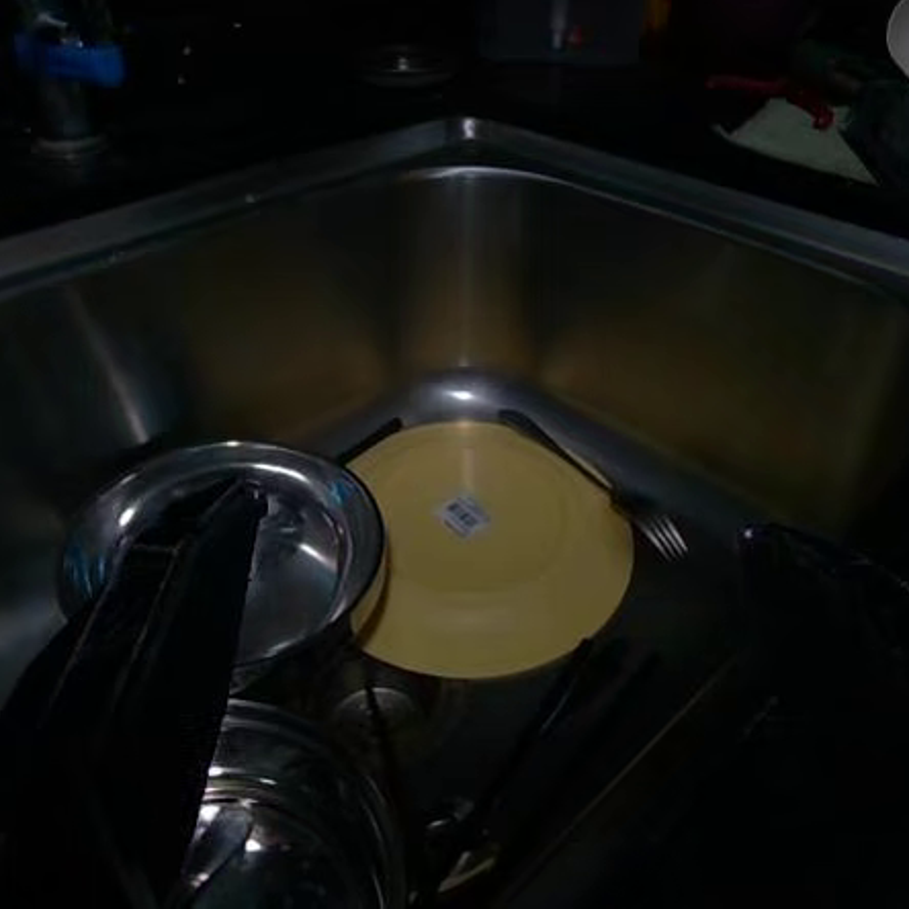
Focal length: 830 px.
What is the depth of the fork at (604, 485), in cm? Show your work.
True size ≈ 15.3 cm
Edge pixels: (513, 410), (685, 552)
Apparent size = √((685 - 513)² + (552 - 410)²) = 223 px
Distance from the camera = focal length · true size / apparent size = 830 · 15.3 / 223 = 56.9 cm
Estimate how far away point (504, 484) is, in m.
0.547
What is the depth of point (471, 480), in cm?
55.0
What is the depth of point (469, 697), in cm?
42.9
